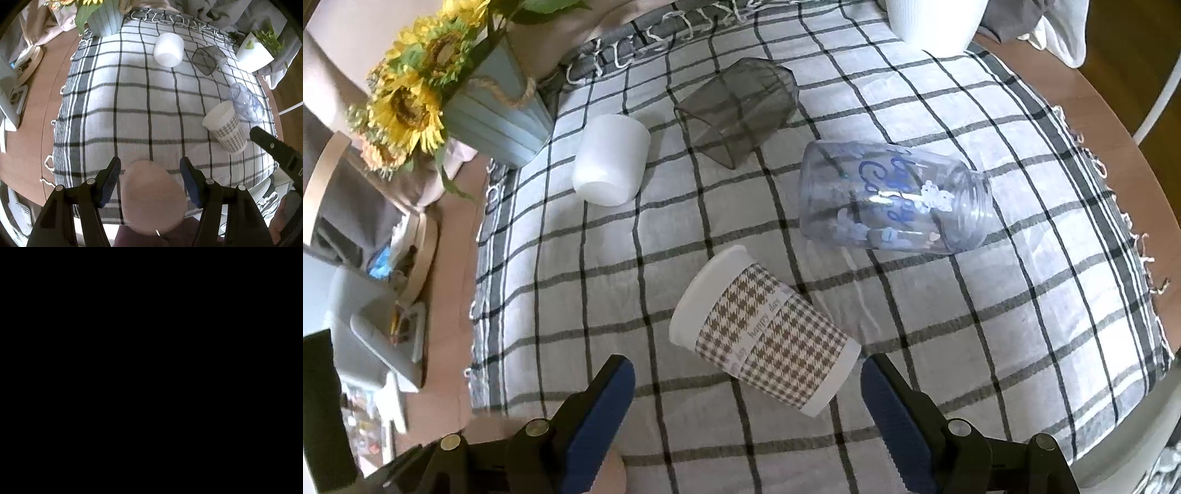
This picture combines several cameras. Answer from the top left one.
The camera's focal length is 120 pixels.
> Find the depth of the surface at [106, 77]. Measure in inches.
8.4
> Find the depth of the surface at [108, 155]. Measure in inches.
7.2
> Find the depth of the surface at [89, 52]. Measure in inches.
8.9
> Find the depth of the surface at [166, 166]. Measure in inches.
7.6
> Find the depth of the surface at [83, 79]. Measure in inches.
8.1
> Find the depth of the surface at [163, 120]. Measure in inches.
8.3
